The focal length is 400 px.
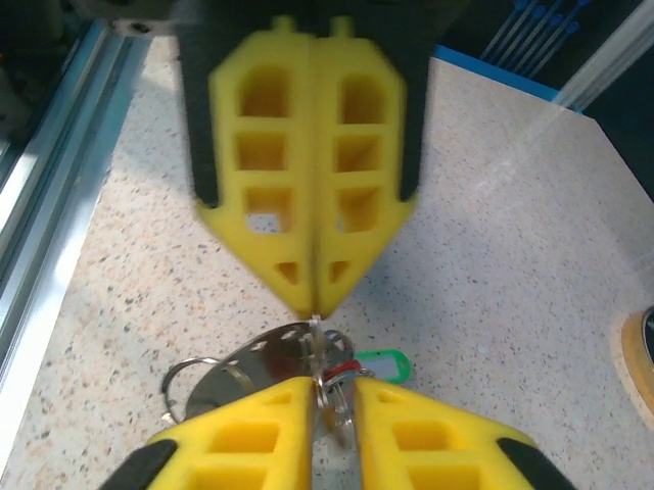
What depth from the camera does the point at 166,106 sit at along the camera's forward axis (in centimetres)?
32.5

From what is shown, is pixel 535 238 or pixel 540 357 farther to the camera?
pixel 535 238

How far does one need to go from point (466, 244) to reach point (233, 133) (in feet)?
1.07

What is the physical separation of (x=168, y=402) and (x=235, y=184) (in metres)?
0.17

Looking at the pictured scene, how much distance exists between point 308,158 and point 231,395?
0.10m

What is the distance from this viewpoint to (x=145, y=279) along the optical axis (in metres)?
0.24

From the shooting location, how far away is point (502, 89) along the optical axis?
0.62 m

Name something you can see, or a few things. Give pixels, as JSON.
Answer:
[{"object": "green tag", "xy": [385, 363]}]

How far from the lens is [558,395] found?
12.19 inches

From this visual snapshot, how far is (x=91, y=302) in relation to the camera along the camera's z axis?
21.9 cm

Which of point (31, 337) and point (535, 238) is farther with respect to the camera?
point (535, 238)

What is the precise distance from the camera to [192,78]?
75 millimetres

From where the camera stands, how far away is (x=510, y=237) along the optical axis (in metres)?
0.40

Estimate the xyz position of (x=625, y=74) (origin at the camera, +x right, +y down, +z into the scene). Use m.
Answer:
(0.506, -0.298, 0.674)

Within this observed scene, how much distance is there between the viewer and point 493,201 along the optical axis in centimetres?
43.0

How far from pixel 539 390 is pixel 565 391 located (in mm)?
29

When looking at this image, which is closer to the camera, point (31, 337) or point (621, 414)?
point (31, 337)

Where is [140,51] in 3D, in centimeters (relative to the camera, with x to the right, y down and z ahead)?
(-16.9, -17.8, 35.7)
